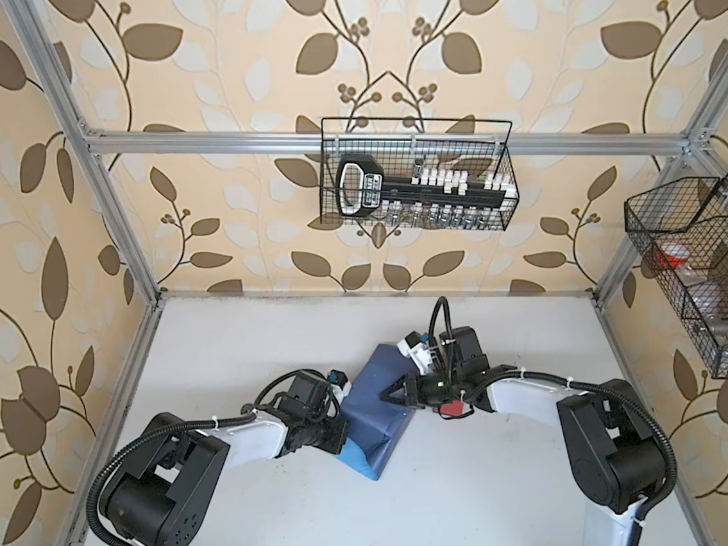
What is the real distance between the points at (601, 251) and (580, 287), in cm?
11.5
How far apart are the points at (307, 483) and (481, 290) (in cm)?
69.0
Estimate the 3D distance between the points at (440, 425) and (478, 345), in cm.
24.0
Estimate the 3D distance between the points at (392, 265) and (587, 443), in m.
0.746
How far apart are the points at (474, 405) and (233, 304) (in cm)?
70.9
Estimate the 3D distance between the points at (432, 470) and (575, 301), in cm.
63.5
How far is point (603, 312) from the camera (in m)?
1.253
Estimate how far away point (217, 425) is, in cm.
55.0
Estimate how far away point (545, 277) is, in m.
1.225
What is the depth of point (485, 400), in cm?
74.4
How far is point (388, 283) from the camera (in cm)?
124.5
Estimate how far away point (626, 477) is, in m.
0.522
